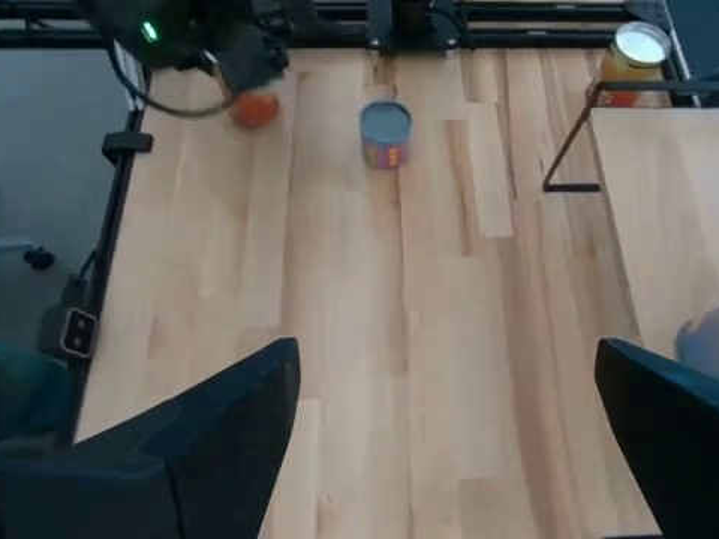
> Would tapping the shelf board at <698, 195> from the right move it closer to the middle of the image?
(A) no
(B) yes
B
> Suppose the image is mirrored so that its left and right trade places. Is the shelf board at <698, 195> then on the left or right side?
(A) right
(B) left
B
